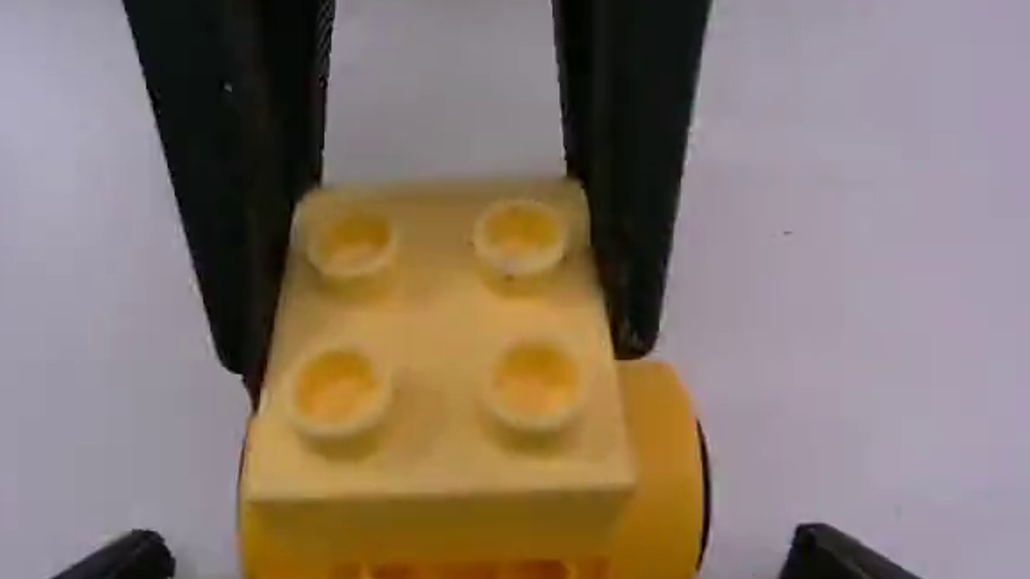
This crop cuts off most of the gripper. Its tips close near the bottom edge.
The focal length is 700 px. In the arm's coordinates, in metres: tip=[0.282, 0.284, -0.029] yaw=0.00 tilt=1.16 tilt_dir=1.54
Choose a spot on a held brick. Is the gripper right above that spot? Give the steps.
Held brick: at (439, 428)
Spot straight below the gripper: (481, 567)
Gap right in the picture ≈ -0.007 m
Gap up in the picture ≈ -0.005 m, ignoring height (the point only appears above the landing spot because of the viewpoint)
Picture right, in the arm's axes = (cos(yaw), sin(yaw)) = (cos(0.00), sin(0.00)) = (1.000, 0.000)
Picture up, in the arm's axes = (-sin(yaw), cos(yaw)) = (0.000, 1.000)
Move = gap right × picture right + gap up × picture up = -0.007 × (1.000, 0.000) + (-0.005) × (0.000, 1.000) = (-0.007, -0.005) m
New position = tip + move = (0.282, 0.284) + (-0.007, -0.005) = (0.275, 0.279) m
Distance to move = √((-0.007)² + (-0.005)²) = 0.009 m
Lined up (within 0.02 m)? 0.009 < 0.02, so yes
